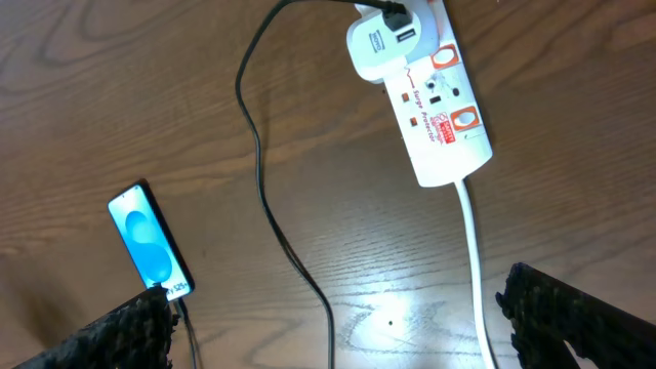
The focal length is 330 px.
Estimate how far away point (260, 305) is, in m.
0.402
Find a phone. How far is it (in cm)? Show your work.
Position in the image: (133, 208)
Opposite edges: (124, 189), (176, 298)
Apparent span = √((176 − 124)² + (298 − 189)²) = 121 px
Actual span ≈ 15.8 cm
Depth = focal length × actual span / apparent span = 330 × 15.8 / 121 = 43.1 cm
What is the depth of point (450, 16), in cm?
28.7
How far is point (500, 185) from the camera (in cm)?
29.5
